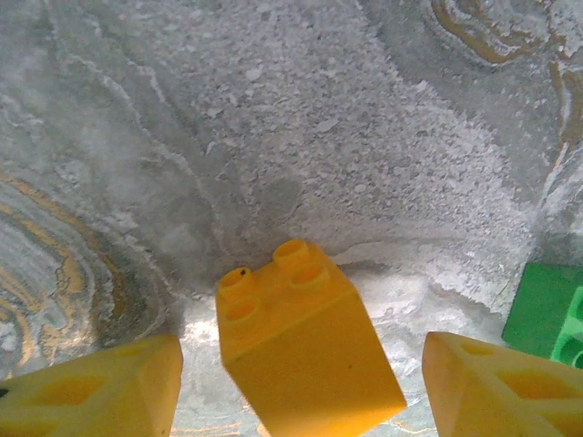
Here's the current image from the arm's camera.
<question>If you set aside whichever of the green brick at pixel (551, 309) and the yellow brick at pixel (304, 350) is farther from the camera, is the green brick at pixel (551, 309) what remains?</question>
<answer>No</answer>
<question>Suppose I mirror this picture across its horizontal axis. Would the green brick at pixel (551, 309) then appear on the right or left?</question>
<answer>Right</answer>
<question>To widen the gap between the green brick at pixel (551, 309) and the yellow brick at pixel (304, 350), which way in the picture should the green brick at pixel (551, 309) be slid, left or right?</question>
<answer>Right</answer>
